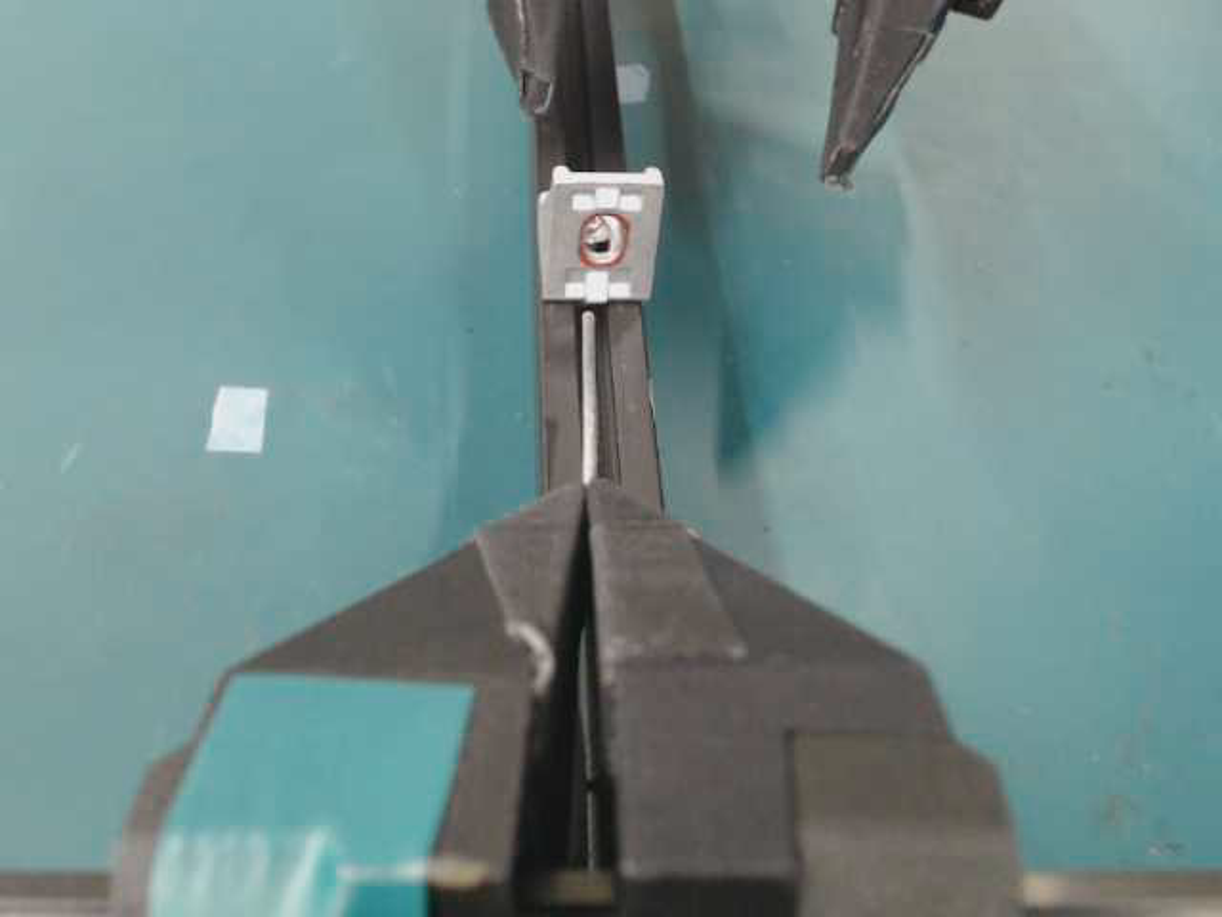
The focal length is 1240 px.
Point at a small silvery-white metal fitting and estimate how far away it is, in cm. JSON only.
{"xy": [600, 218], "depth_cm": 21.7}
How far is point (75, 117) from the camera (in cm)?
31.4
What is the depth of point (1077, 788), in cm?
21.8
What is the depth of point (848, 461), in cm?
26.3
